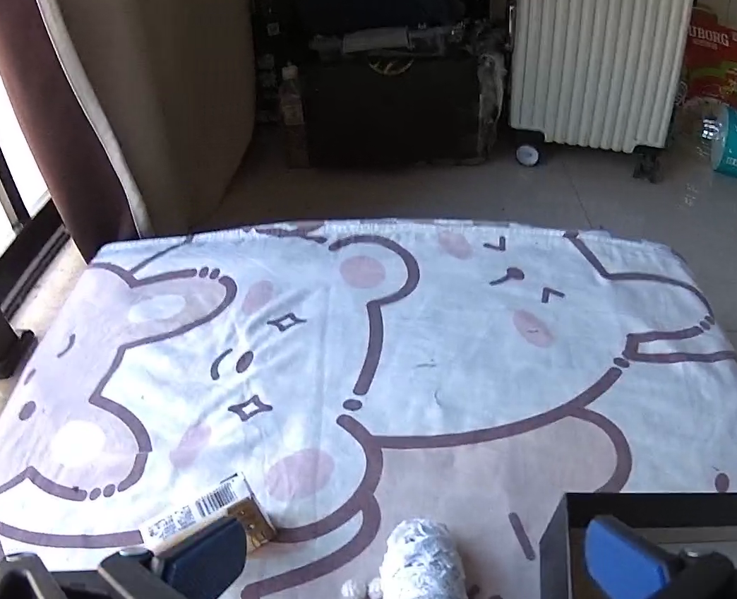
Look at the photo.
Is the point at column 389, row 99 more than 39 centimetres from where the picture was taken?
yep
the depth at the point at column 104, row 284? Tell me briefly.
Close to 56.3 centimetres.
What's the camera depth reading for the point at column 297, row 405? Tell me briefly.
It's 39.7 centimetres away.
I'm checking: the point at column 332, row 294 further than 80 centimetres from the camera?
nope
What's the straight distance from the point at column 730, row 473 over to the point at column 297, row 405? Tell me briefly.
That's roughly 34.3 centimetres.
